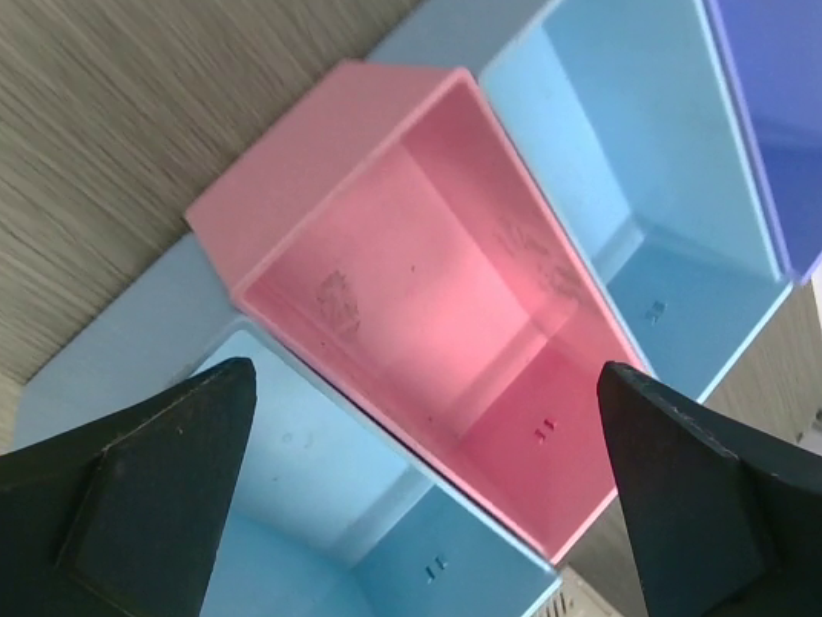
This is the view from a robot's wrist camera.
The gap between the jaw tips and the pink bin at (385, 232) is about 8.5 centimeters.
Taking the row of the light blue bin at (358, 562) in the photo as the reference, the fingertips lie above it.
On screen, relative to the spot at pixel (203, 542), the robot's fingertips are higher.
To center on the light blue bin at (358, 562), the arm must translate left.
